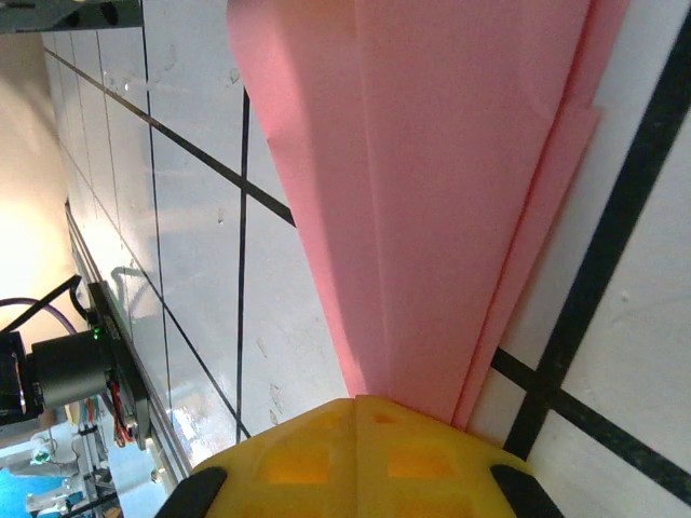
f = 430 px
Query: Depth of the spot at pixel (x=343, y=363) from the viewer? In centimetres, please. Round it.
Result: 10cm.
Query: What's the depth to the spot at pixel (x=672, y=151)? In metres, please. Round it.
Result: 0.05m.
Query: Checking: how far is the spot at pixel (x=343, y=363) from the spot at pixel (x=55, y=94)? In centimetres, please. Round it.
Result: 53cm.
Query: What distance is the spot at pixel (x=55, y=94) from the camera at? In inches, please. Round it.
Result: 18in.
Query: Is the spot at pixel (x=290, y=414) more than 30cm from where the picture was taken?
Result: No.
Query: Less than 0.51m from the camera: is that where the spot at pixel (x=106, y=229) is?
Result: Yes.
